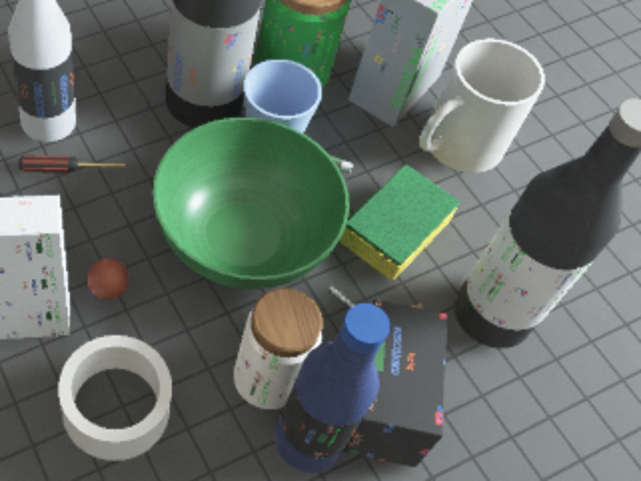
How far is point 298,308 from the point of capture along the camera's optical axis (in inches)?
29.55

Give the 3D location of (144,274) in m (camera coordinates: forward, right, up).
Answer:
(0.880, -0.172, -0.033)

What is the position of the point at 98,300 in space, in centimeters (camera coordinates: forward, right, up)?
(85.6, -21.3, -5.8)

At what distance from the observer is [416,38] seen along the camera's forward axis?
930 millimetres

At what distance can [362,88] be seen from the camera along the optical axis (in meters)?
1.022

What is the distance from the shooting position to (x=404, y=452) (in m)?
0.805

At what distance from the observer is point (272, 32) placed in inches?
37.84

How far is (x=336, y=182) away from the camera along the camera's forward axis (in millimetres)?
899

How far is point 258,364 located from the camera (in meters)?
0.759

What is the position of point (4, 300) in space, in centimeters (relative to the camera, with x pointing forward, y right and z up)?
(75.4, -27.1, -5.2)

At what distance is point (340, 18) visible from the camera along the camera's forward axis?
0.947m

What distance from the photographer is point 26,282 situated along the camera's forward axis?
28.91 inches
